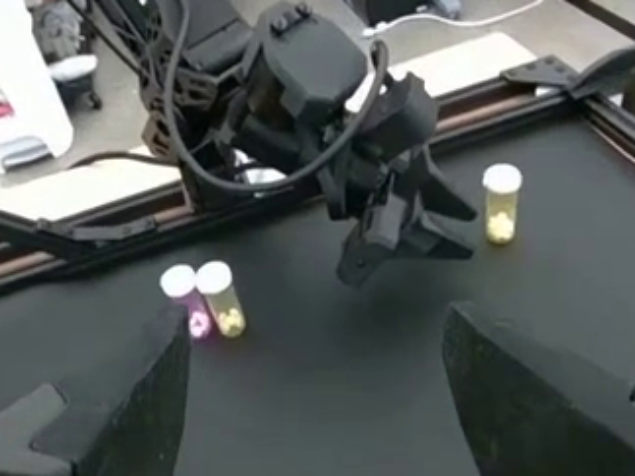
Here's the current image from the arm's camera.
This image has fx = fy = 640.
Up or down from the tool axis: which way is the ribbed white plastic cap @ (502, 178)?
down
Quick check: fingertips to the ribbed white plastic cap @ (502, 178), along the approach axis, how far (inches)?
14.8
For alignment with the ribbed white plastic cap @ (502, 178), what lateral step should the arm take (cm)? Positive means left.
-18.0
